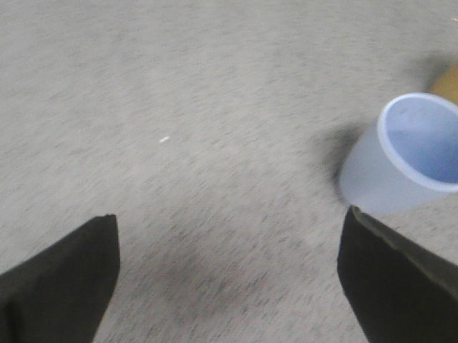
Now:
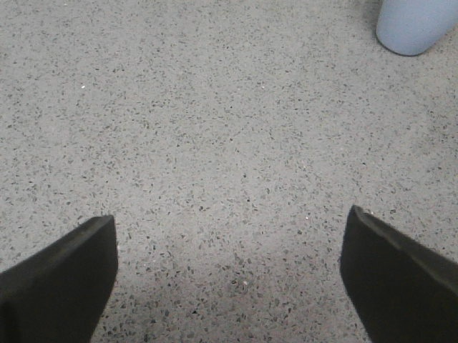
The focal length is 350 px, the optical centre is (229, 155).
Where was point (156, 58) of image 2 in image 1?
hidden
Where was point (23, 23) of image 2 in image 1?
out of view
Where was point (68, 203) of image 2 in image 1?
out of view
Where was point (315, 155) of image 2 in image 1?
out of view
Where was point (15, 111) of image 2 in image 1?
out of view
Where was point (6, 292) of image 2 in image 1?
on the gripper
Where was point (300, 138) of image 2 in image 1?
out of view
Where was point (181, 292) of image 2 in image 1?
out of view
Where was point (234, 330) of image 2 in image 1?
out of view
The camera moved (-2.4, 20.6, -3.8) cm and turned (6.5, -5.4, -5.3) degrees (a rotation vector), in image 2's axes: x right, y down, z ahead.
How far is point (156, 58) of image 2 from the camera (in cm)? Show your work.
In image 1: hidden, so can't triangulate
Estimated depth ≈ 31.3 cm
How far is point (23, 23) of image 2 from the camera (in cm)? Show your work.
In image 1: out of view, so can't triangulate
Estimated depth ≈ 31.8 cm
